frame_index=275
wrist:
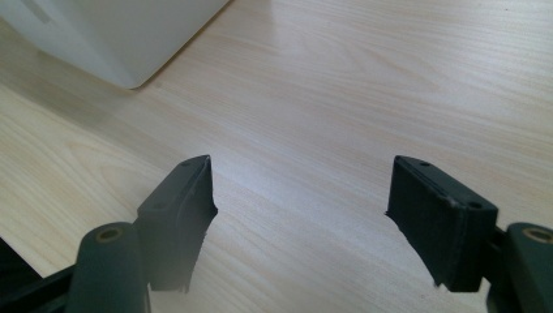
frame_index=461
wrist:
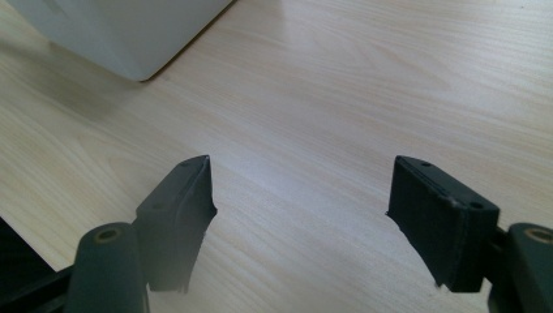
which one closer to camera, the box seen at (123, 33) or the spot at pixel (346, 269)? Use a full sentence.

In the comparison between the box seen at (123, 33) and the spot at pixel (346, 269), the closer to the camera is the spot at pixel (346, 269).

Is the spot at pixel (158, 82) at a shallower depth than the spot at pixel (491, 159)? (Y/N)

N.

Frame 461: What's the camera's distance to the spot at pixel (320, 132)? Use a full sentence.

The camera sees the spot at pixel (320, 132) at a depth of 201 mm.

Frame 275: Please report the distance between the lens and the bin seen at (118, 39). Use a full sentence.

The camera is separated from the bin seen at (118, 39) by 208 mm.

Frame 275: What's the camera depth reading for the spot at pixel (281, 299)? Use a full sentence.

The image puts the spot at pixel (281, 299) at a depth of 153 mm.

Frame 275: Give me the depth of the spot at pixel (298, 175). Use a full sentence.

The camera is separated from the spot at pixel (298, 175) by 188 mm.

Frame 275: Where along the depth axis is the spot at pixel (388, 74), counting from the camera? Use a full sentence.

Seen from the camera, the spot at pixel (388, 74) lies at a depth of 221 mm.

